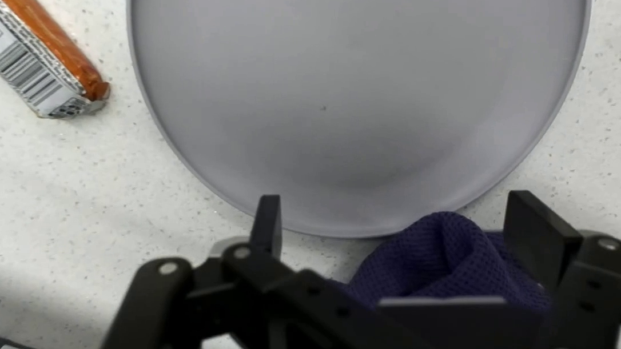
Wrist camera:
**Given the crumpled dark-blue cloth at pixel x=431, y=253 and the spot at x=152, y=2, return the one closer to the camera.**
The spot at x=152, y=2 is closer to the camera.

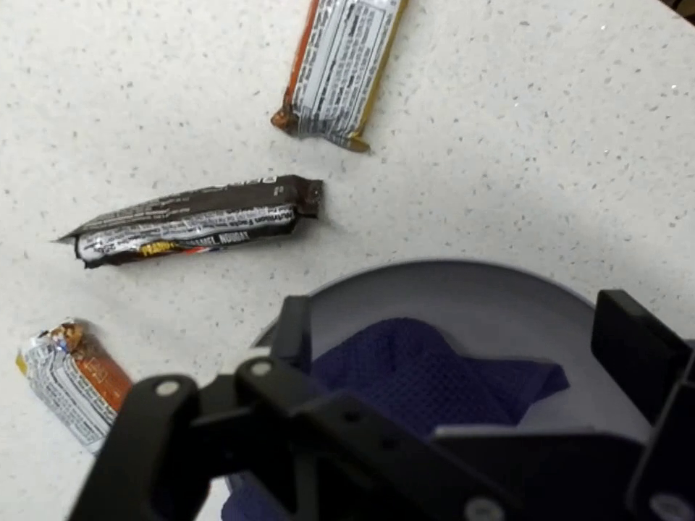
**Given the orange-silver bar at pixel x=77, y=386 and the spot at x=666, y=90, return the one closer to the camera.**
The spot at x=666, y=90 is closer to the camera.

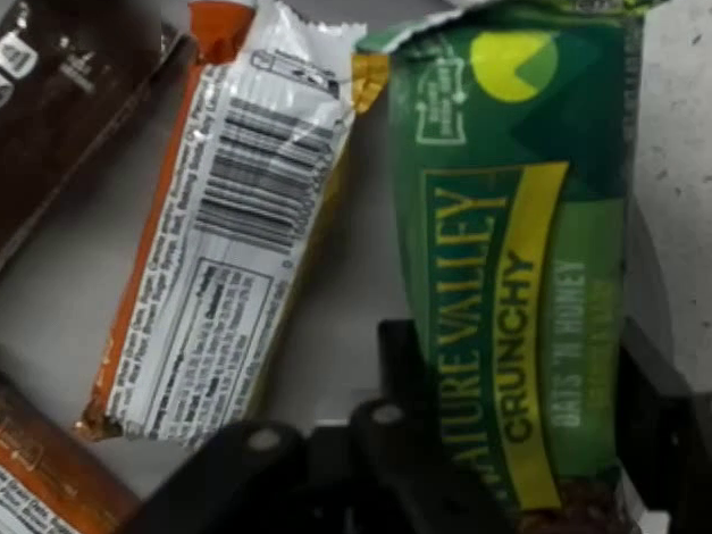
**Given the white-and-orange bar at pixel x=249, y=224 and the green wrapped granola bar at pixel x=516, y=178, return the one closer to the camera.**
The green wrapped granola bar is closer to the camera.

